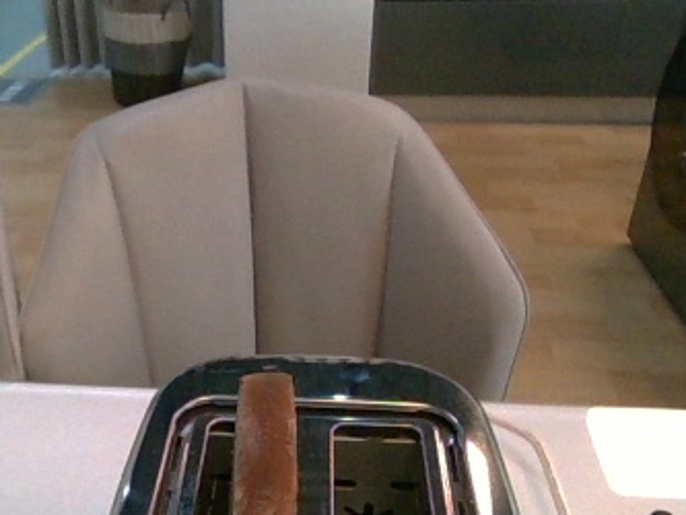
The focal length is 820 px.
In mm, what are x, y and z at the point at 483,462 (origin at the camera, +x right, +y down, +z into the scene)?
(57, 84, 340)

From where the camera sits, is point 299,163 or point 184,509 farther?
point 299,163

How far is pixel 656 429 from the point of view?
68.2cm

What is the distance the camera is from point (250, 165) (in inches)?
34.13

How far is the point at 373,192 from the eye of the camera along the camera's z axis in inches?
34.35

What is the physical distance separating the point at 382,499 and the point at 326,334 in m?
0.530

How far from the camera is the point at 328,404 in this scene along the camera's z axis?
36.4 centimetres

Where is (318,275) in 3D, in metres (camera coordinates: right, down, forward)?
(-0.028, 0.020, 0.885)

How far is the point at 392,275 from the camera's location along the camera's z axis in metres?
0.885

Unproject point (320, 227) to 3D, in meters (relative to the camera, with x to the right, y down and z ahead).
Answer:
(-0.026, -0.030, 0.876)

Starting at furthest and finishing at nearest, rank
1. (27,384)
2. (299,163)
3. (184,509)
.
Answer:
(299,163) → (27,384) → (184,509)

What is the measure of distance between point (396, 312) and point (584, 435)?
0.271 meters

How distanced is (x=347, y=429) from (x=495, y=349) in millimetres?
511

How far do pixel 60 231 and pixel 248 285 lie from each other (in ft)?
0.681

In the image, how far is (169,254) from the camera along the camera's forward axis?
2.759ft

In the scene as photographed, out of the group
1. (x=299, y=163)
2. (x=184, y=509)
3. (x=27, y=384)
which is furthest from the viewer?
(x=299, y=163)

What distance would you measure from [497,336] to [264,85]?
13.92 inches

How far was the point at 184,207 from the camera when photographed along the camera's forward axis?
0.842 metres

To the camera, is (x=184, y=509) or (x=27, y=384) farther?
(x=27, y=384)

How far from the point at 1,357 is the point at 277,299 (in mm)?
300

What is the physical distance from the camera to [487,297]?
0.837 m

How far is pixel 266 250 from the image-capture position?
87.8 centimetres
